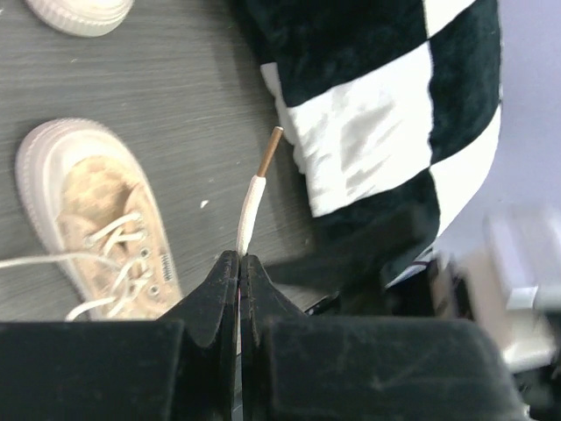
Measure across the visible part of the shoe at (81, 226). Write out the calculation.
Real size ≈ 9.3 cm
Opposite edges: (42, 242), (154, 199)
Size in pixels = √((154 − 42)² + (242 − 199)²) = 120 px
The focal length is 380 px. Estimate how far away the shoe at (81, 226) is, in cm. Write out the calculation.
Distance = focal length × real size ÷ size in pixels = 380 × 9.3 ÷ 120 = 29.5 cm
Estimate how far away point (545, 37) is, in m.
0.581
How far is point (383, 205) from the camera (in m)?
0.450
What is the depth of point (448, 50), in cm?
37.6
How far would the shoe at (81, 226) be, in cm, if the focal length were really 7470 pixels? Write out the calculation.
Distance = focal length × real size ÷ size in pixels = 7470 × 9.3 ÷ 120 = 578.9 cm
